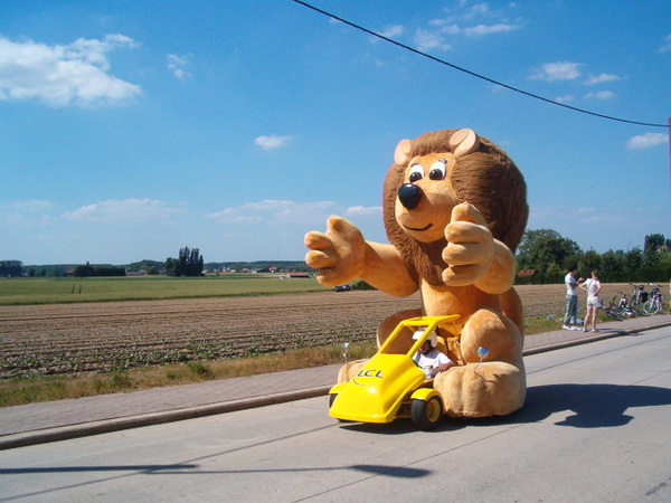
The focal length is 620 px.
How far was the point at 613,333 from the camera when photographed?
64.0ft

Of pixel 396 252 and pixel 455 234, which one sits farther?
pixel 396 252

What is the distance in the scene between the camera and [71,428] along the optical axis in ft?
25.9

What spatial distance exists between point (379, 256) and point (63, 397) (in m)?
5.62

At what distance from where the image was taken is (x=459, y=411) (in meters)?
7.48

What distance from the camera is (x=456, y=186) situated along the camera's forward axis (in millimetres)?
8164

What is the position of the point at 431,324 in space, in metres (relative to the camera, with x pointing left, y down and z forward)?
(-1.20, 0.92, 7.82)

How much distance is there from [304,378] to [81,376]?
4.95m

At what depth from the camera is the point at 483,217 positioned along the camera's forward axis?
805 cm

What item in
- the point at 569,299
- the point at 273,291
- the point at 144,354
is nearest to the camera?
the point at 144,354

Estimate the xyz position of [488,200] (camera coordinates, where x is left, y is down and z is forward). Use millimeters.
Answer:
(-1994, -665, 8148)

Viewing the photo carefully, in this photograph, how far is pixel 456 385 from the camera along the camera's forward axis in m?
7.50

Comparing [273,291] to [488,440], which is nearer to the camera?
[488,440]

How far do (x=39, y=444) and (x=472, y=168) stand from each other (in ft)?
21.0

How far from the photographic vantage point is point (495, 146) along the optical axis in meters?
8.71

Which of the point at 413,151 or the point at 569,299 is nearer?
the point at 413,151

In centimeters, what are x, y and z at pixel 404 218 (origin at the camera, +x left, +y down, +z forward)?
(-89, -43, 805)

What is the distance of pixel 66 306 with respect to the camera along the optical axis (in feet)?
151

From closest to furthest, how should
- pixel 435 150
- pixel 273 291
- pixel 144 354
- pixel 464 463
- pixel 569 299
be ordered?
pixel 464 463
pixel 435 150
pixel 144 354
pixel 569 299
pixel 273 291

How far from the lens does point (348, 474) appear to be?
5781 millimetres

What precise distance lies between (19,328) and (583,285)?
2312cm

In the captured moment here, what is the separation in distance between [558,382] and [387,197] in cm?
480

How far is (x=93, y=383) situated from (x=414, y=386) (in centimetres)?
609
